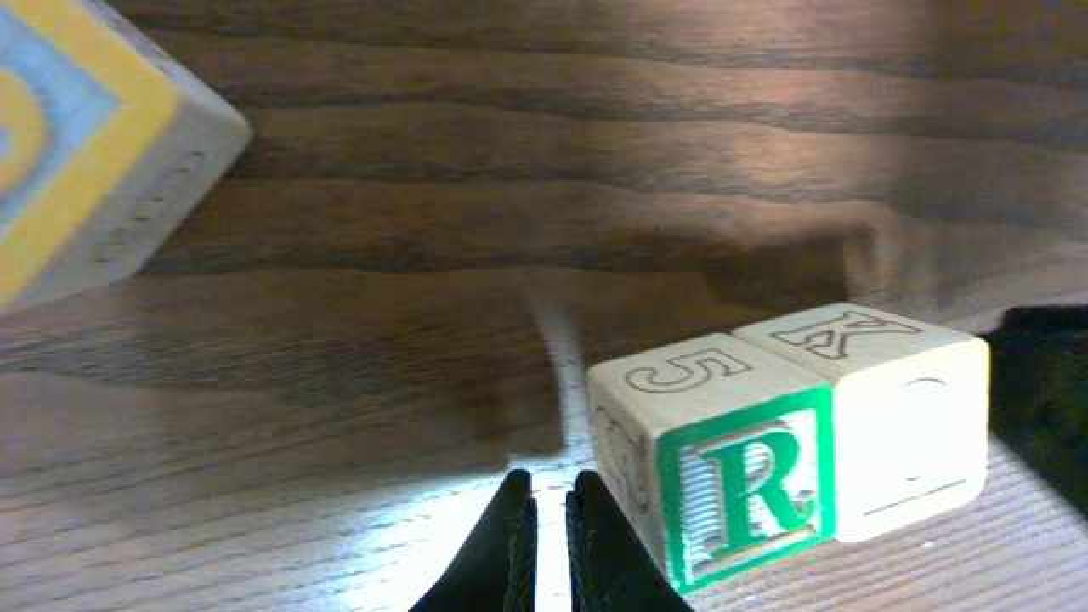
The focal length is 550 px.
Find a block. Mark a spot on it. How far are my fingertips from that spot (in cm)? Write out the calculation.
Where the fingertips would meet: at (542, 502), depth ~ 9.5 cm
Block: at (905, 366), depth ~ 8.6 cm
Ahead = object depth - fingertip depth = 8.6 - 9.5 = -0.9 cm
Right of the fingertips ~ 5.7 cm
Down from the fingertips ~ -2.4 cm
Total distance = sqrt(ahead**2 + right**2 + down**2) = sqrt((-0.9)**2 + 5.7**2 + (-2.4)**2) = 6.2 cm
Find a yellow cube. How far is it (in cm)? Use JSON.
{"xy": [123, 138], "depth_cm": 5.3}
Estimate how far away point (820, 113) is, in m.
0.11
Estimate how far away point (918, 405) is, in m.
0.09
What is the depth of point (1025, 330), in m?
0.10
